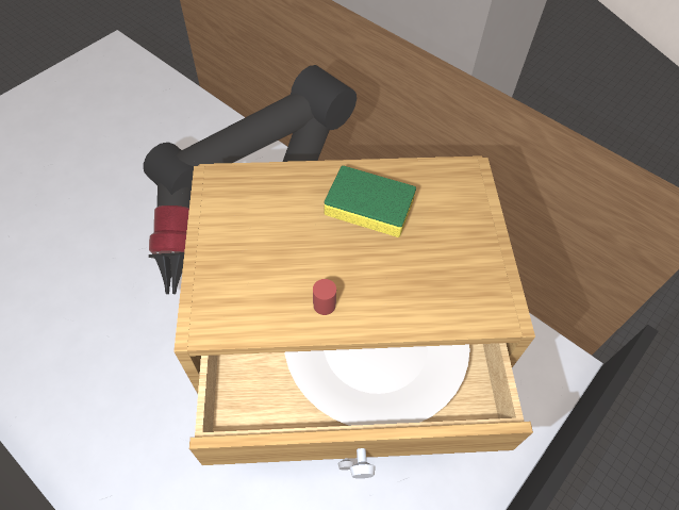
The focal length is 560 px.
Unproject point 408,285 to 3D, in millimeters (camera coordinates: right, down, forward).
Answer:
(82, 37, 673)

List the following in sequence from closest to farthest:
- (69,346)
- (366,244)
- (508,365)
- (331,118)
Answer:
(508,365) < (366,244) < (331,118) < (69,346)

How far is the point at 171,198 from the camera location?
1.031 metres

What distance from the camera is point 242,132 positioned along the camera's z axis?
1013 mm

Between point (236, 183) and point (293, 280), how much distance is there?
170mm

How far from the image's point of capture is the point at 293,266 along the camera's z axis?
68.4 centimetres

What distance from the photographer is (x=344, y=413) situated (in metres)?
0.661

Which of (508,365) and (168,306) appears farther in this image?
(168,306)

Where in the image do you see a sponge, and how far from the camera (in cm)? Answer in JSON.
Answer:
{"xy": [369, 200], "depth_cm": 70.7}

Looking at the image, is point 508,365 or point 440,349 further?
point 440,349

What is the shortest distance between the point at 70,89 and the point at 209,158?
2.553 feet

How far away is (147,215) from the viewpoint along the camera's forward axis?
1323mm

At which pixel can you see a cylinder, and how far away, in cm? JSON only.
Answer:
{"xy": [324, 296], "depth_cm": 62.0}

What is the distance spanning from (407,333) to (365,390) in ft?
0.339

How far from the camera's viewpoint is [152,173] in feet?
3.423

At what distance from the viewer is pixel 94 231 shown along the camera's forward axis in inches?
50.96

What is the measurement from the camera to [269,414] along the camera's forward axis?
0.677 meters

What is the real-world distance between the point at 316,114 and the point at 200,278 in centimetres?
43.9

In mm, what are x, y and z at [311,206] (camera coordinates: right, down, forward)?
(-37, -64, 736)
